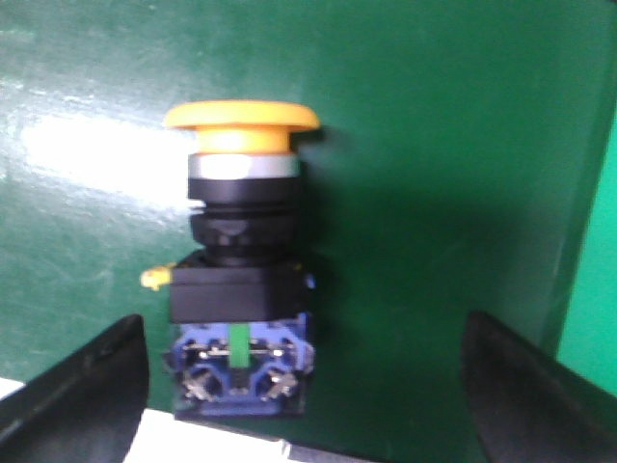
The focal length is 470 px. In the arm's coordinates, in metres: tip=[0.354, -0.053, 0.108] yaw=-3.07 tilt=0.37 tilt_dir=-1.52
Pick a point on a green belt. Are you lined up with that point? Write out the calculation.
Green belt: at (434, 193)
Spot straight below the gripper: (317, 350)
Gap right in the image ≈ 0.037 m
Gap up in the image ≈ 0.039 m
Image right, in the arm's axes = (cos(yaw), sin(yaw)) = (cos(-3.07), sin(-3.07)) = (-0.997, -0.072)
Image up, in the arm's axes = (-sin(yaw), cos(yaw)) = (0.072, -0.997)
Move = gap right × image right + gap up × image up = 0.037 × (-0.997, -0.072) + 0.039 × (0.072, -0.997) = (-0.034, -0.042) m
Goal = tip + move = (0.354, -0.053) + (-0.034, -0.042) = (0.320, -0.095) m
Length of the move = √((-0.034)² + (-0.042)²) = 0.054 m
Lined up (within 0.02 m)? 0.054 ≥ 0.02, so no
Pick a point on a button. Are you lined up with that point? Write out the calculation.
Button: at (239, 261)
Spot straight below the gripper: (317, 350)
Gap right in the image ≈ -0.017 m
Gap up in the image ≈ 0.022 m
Image right, in the arm's axes = (cos(yaw), sin(yaw)) = (cos(-3.07), sin(-3.07)) = (-0.997, -0.072)
Image up, in the arm's axes = (-sin(yaw), cos(yaw)) = (0.072, -0.997)
Move = gap right × image right + gap up × image up = -0.017 × (-0.997, -0.072) + 0.022 × (0.072, -0.997) = (0.019, -0.021) m
Goal = tip + move = (0.354, -0.053) + (0.019, -0.021) = (0.373, -0.074) m
Length of the move = √(0.019² + (-0.021)²) = 0.028 m
Lined up (within 0.02 m)? 0.028 ≥ 0.02, so no
